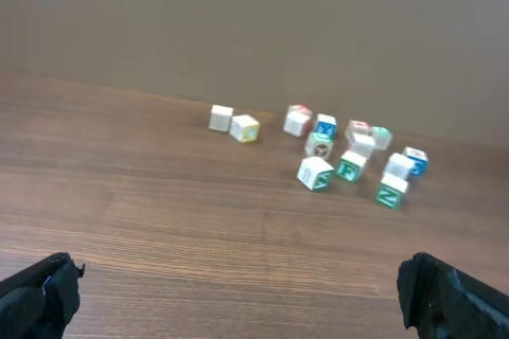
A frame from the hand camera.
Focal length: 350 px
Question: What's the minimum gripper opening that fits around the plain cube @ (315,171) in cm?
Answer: 4 cm

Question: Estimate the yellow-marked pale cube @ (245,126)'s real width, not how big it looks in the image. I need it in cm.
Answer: 4 cm

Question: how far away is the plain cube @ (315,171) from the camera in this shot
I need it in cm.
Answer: 44 cm

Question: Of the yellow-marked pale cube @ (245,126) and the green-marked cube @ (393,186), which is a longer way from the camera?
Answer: the yellow-marked pale cube

